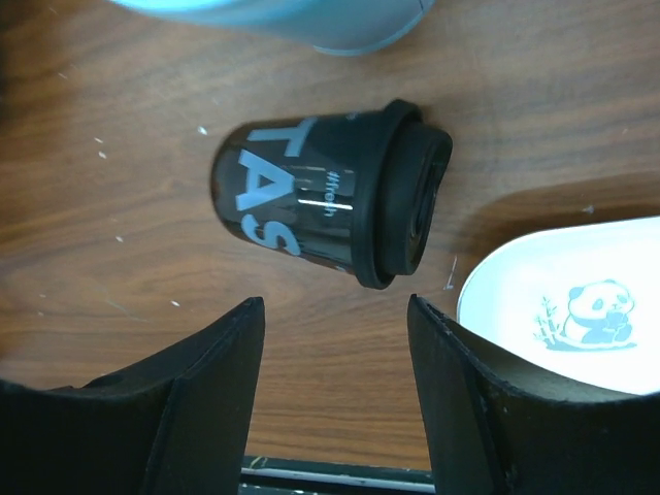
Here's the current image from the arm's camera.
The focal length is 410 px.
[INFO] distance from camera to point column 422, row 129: 17 centimeters
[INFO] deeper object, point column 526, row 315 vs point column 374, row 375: Point column 374, row 375
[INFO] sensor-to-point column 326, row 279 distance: 28 centimeters
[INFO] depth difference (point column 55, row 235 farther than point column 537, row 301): 8 centimeters
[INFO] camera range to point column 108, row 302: 34 centimeters
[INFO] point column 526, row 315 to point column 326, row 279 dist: 13 centimeters
